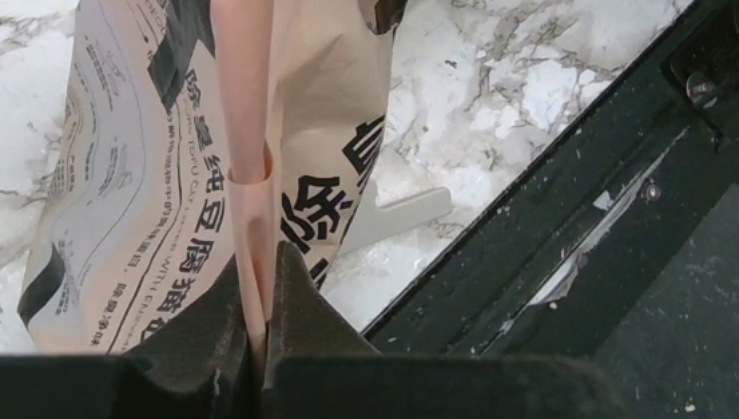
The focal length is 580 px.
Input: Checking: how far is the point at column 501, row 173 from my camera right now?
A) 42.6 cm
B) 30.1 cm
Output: A)
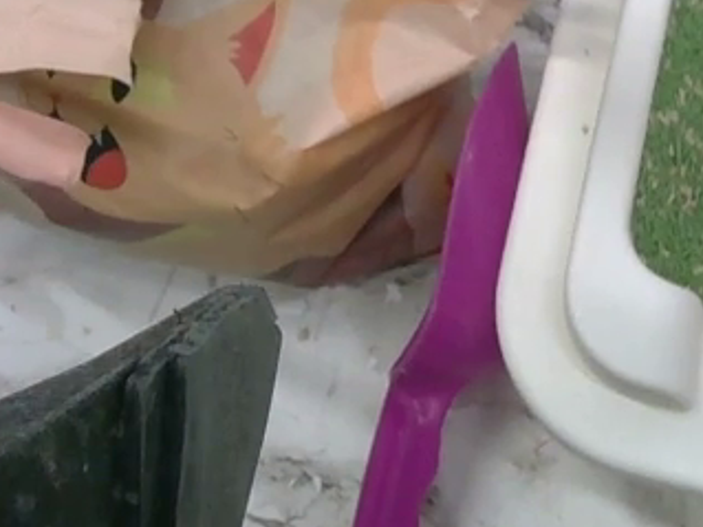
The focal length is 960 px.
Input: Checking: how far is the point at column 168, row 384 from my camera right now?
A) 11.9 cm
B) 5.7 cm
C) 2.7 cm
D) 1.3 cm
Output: A)
